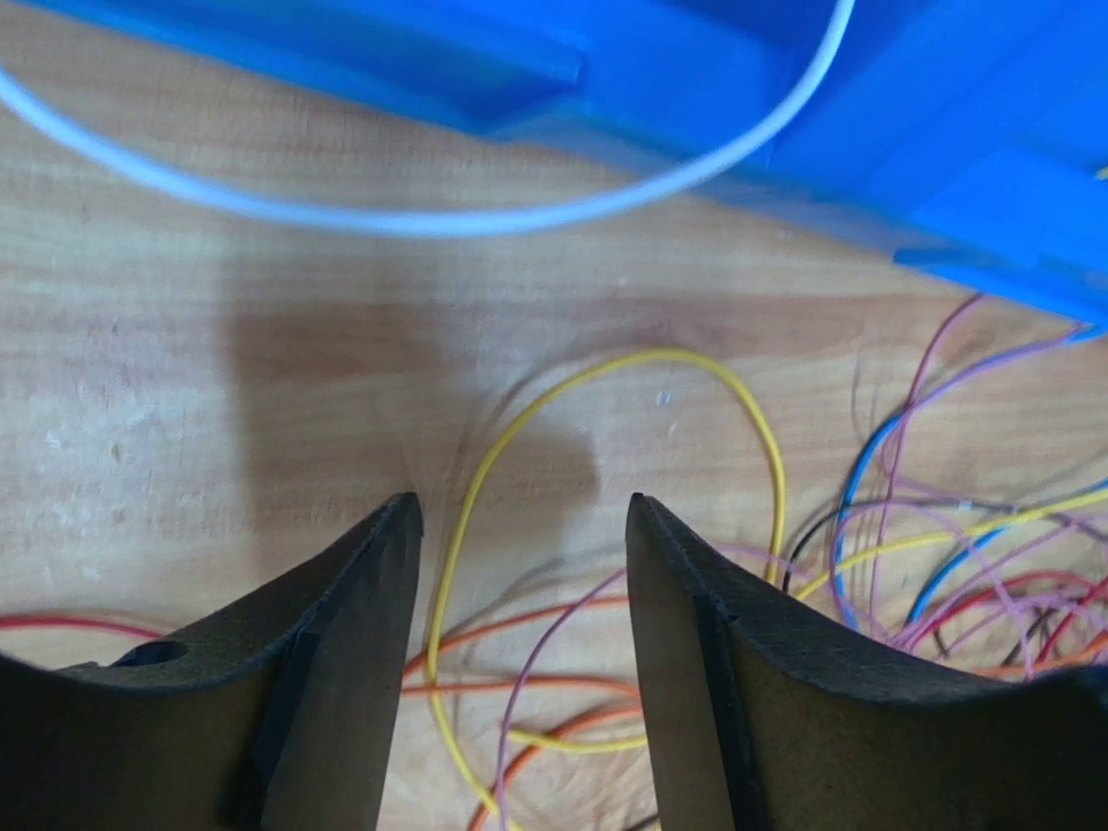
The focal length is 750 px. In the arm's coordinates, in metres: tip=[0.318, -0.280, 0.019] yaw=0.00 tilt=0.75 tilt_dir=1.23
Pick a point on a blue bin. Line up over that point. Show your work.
Blue bin: pixel (988, 96)
Spot straight below the gripper: (506, 503)
Offset right in the picture ~ 0.036 m
Offset up in the picture ~ 0.066 m
Picture right, in the arm's axes = (cos(yaw), sin(yaw)) = (cos(0.00), sin(0.00)) = (1.000, 0.000)
Picture up, in the arm's axes = (-sin(yaw), cos(yaw)) = (0.000, 1.000)
Move = offset right * picture right + offset up * picture up = 0.036 * (1.000, 0.000) + 0.066 * (0.000, 1.000) = (0.036, 0.066) m
Target = tip + move = (0.318, -0.280) + (0.036, 0.066) = (0.354, -0.214) m
Length of the move = sqrt(0.036**2 + 0.066**2) = 0.075 m
Lined up to begin with (within 0.02 m)? 0.075 >= 0.02, so no
